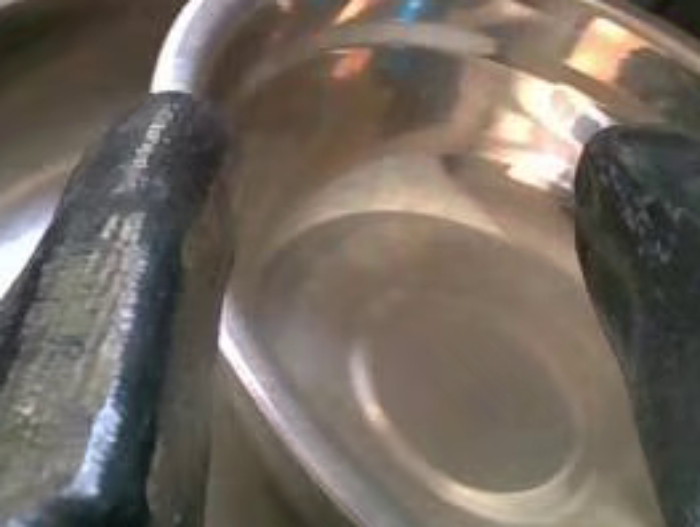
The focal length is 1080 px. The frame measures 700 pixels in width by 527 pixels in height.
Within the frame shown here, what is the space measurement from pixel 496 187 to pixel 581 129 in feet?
0.07

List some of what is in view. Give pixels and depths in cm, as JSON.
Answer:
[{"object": "small shiny steel bowl", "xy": [523, 336], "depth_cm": 20.3}]

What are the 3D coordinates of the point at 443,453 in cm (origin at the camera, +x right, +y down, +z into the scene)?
(1.5, 3.1, 18.5)

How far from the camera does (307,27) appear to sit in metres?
0.18

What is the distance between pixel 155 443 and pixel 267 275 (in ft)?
0.42

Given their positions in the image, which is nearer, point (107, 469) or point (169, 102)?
point (107, 469)

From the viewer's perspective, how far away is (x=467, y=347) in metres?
0.20

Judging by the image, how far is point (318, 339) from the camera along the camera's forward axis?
189 millimetres

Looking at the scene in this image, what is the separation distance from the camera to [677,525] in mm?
84

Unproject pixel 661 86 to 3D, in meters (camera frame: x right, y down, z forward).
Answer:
(0.062, -0.035, 0.214)

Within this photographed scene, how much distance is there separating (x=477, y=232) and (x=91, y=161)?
0.13m

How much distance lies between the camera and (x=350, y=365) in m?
0.19

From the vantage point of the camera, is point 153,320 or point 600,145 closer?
point 153,320

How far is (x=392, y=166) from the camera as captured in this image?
208mm

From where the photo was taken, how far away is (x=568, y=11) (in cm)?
20.9

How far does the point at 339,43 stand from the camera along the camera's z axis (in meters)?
0.19

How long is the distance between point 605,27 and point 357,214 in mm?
62

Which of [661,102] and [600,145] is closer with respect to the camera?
[600,145]
